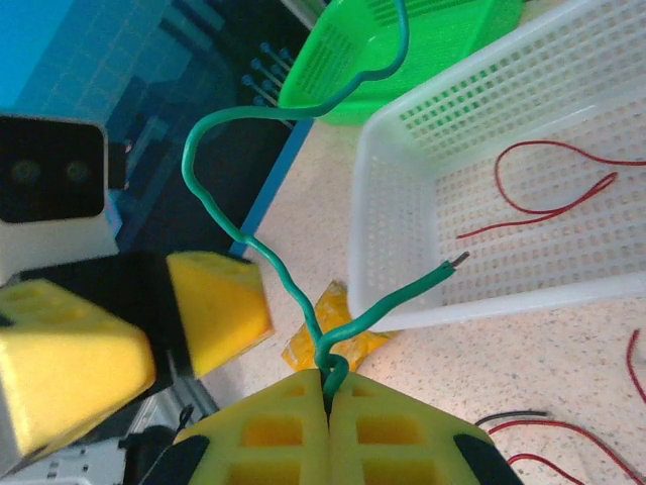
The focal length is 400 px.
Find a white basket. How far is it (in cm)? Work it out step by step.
Pixel: (563, 80)
Edges: (355, 165), (605, 165)
Apparent size = 605 - 355 = 250 px
True size: about 23.9 cm
Depth = focal length * true size / apparent size = 400 * 23.9 / 250 = 38.2 cm
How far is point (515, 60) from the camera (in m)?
0.375
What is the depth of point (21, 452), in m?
0.100
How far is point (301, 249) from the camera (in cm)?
63.3
